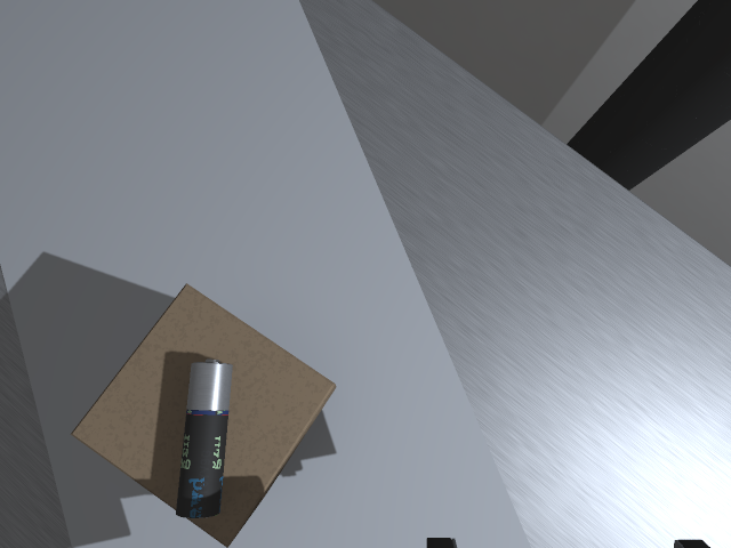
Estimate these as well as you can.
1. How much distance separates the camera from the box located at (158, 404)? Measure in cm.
18.7 cm
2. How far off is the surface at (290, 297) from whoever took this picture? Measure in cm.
29.5 cm
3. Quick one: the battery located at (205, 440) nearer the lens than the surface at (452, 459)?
yes
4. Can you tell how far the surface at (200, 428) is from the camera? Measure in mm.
172 mm
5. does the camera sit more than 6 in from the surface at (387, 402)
yes
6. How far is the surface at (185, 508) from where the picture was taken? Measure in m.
0.167 m
